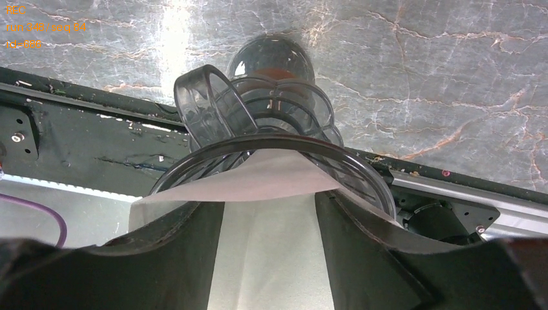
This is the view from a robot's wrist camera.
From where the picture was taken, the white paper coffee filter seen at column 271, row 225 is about 141 mm away.
